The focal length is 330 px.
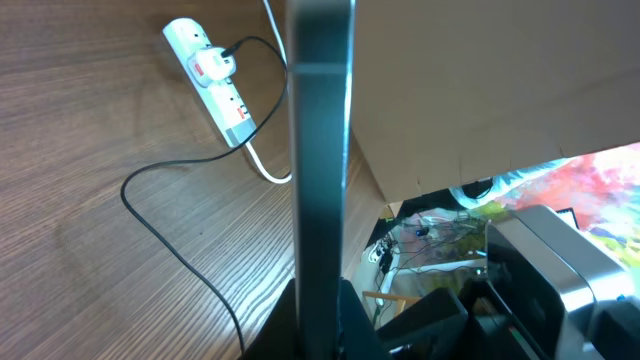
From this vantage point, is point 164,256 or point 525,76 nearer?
point 164,256

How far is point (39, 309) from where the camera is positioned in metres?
0.295

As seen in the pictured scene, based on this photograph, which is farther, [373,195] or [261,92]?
[373,195]

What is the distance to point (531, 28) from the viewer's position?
2.032ft

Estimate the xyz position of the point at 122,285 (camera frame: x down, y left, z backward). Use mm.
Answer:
(115, 218, -353)

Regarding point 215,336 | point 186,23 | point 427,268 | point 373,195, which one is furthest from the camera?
point 427,268

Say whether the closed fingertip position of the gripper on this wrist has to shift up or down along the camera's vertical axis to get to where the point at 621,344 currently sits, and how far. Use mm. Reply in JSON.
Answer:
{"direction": "down", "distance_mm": 19}

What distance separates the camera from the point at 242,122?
20.90 inches

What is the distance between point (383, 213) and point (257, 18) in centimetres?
59.0

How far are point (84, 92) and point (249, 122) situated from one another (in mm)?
233

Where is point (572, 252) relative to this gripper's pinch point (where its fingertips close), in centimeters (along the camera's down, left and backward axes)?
(-0.9, -8.8, -1.6)

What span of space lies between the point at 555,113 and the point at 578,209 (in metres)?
1.888

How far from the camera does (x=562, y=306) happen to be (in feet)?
0.340

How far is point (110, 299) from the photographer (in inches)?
13.44

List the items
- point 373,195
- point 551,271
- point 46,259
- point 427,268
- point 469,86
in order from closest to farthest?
point 551,271
point 46,259
point 469,86
point 373,195
point 427,268

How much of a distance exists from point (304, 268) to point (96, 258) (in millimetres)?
372

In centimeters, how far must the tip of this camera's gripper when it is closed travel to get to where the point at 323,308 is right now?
3.3

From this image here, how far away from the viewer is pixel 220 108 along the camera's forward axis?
502 millimetres

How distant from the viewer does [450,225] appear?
95.29 inches

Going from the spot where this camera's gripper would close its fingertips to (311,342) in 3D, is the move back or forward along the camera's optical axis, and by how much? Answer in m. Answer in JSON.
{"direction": "back", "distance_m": 0.029}

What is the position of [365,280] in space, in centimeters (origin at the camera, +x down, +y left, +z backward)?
(67.4, -30.1, -219.2)

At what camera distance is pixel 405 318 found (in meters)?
0.164

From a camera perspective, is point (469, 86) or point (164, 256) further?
point (469, 86)

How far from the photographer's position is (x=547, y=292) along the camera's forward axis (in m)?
0.112

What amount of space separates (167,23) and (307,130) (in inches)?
21.64

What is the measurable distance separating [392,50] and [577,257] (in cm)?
72.6

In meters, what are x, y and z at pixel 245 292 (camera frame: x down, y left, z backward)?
(0.166, 0.112, -0.482)
